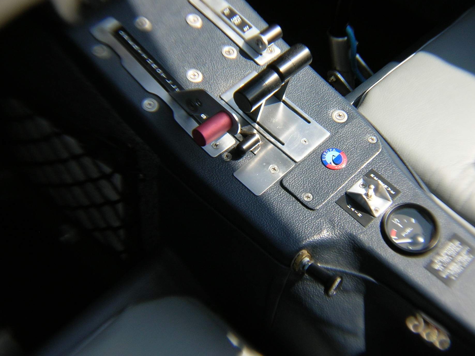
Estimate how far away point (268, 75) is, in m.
1.35
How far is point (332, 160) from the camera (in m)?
1.38
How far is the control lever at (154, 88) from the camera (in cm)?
136.9
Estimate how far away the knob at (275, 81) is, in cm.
136.1
